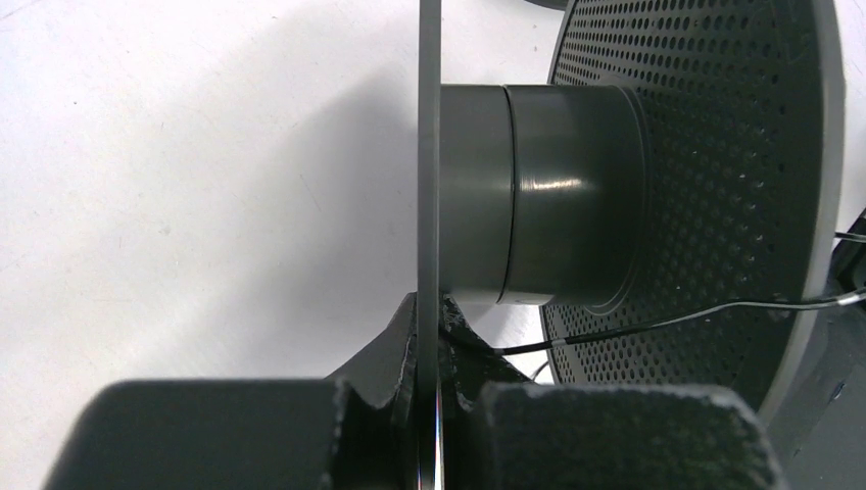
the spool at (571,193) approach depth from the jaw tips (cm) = 2.9
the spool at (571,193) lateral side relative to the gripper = right
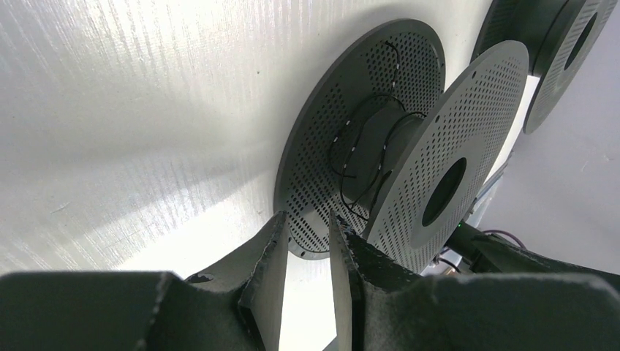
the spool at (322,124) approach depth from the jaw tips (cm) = 6.7
